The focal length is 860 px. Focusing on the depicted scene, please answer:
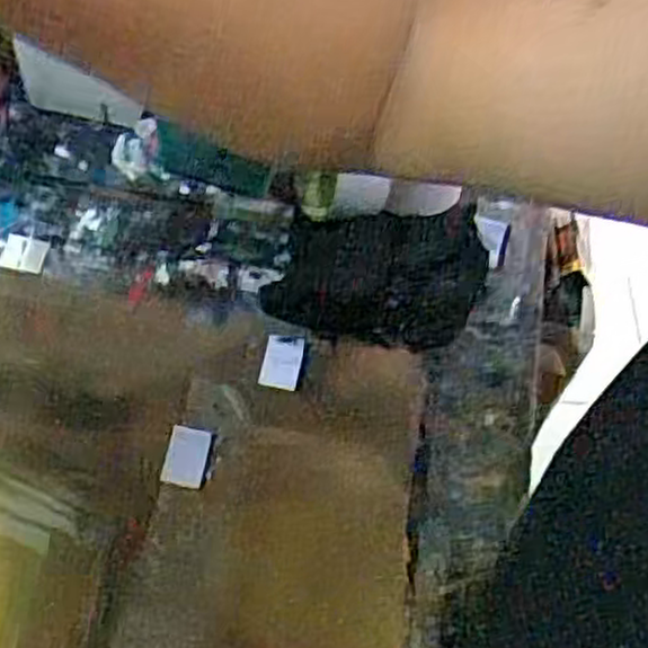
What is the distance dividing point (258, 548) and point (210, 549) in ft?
0.103

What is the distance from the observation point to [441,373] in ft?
2.077

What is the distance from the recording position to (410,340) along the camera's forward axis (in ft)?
2.130

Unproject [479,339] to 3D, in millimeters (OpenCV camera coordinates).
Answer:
(117, 12, 651)

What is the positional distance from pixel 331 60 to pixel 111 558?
0.334 m

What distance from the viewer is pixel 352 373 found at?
0.626 m

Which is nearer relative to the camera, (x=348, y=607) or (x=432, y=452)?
(x=348, y=607)

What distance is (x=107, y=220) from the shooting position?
2.223 feet

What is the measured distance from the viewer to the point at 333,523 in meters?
0.563

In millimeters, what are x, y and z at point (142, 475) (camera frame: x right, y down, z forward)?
(-120, 100, 562)

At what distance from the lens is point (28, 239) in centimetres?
65.9

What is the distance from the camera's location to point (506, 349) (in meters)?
0.647

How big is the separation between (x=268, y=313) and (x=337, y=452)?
0.124 meters

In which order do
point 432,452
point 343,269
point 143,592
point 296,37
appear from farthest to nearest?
point 343,269 > point 432,452 > point 143,592 > point 296,37

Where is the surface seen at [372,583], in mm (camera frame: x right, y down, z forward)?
(31, 165, 541)

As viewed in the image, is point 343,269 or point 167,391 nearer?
point 167,391

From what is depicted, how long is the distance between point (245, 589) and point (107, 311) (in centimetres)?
23.2

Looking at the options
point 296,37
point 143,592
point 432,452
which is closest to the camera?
point 296,37

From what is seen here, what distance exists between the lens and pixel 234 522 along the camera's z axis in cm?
55.8

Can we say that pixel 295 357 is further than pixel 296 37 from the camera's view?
Yes

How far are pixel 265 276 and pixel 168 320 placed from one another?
0.082 metres

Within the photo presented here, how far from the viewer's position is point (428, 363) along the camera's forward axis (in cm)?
63.7

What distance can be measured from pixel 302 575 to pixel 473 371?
0.654 ft
